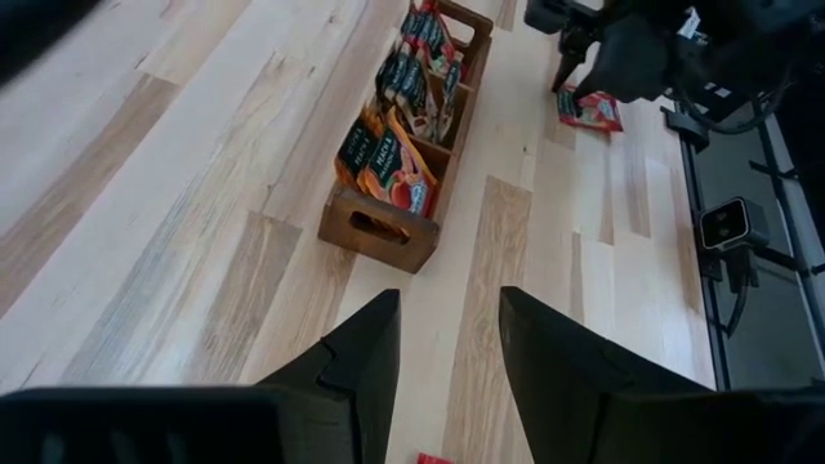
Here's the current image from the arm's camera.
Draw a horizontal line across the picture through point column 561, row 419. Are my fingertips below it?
No.
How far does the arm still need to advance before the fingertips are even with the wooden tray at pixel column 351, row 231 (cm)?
Approximately 17 cm.
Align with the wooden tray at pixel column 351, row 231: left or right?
Left.
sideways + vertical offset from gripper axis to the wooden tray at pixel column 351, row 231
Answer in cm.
Left: 5 cm; down: 4 cm.
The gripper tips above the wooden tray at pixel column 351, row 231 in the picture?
No.
